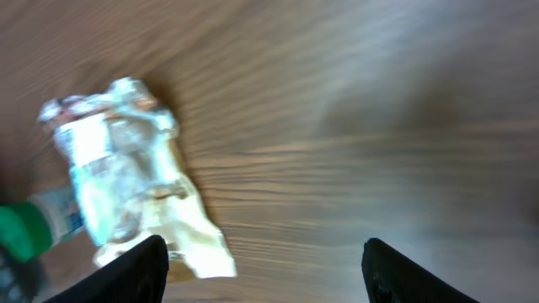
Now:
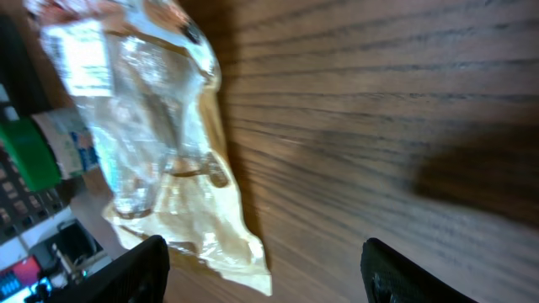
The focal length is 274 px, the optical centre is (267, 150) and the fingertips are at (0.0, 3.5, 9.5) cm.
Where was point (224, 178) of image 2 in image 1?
[187, 191]
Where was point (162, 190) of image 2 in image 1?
[149, 211]
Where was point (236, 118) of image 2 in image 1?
[190, 152]
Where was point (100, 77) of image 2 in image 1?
[100, 146]
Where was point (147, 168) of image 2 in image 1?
[133, 202]
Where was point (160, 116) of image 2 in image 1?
[140, 163]
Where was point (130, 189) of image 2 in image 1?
[120, 223]
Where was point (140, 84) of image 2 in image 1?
[125, 145]
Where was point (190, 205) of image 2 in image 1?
[168, 217]
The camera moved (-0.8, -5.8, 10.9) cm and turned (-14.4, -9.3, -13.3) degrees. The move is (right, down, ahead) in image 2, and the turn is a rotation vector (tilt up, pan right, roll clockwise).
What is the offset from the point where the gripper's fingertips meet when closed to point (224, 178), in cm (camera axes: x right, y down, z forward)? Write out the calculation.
Match in image 1: (187, 191)
Lens distortion: small
Without the rotation = (187, 191) rotated by (14.4, 9.3, 13.3) degrees = (234, 108)
Shift in y = 108 - 178 = -70 px
Pixels from centre = 108 - 150 = -42 px
Depth = (focal length * move down - pixels from centre * move ahead) / shift = (274 * (-5.8) - (-42) * 10.9) / (-70) = (-1589.2 - (-457.8)) / (-70) = -1131.4 / (-70) = 16.2 cm
Right of the camera = (x - centre x) * depth / focal length = (224 - 267) * 16.2 / 274 = -2.5 cm
Down from the camera = (y - centre y) * depth / focal length = (178 - 150) * 16.2 / 274 = 1.7 cm
Offset = (right, down, depth) - fingertips = (-2.5, 1.7, 16.2) - (0.0, 3.5, 9.5) = (-2.5, -1.8, 6.7) cm
Between the fingers? no
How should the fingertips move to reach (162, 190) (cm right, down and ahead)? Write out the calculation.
Match in image 1: (149, 211)
Lens distortion: small
Without the rotation = (149, 211) rotated by (14.4, 9.3, 13.3) degrees = (197, 118)
Shift in y = 118 - 190 = -72 px
Pixels from centre = 118 - 150 = -32 px
Depth = (focal length * move down - pixels from centre * move ahead) / shift = (274 * (-5.8) - (-32) * 10.9) / (-72) = (-1589.2 - (-348.8)) / (-72) = -1240.4 / (-72) = 17.2 cm
Right of the camera = (x - centre x) * depth / focal length = (162 - 267) * 17.2 / 274 = -6.6 cm
Down from the camera = (y - centre y) * depth / focal length = (190 - 150) * 17.2 / 274 = 2.5 cm
Offset = (right, down, depth) - fingertips = (-6.6, 2.5, 17.2) - (0.0, 3.5, 9.5) = (-6.6, -1.0, 7.7) cm
Between the fingers? no
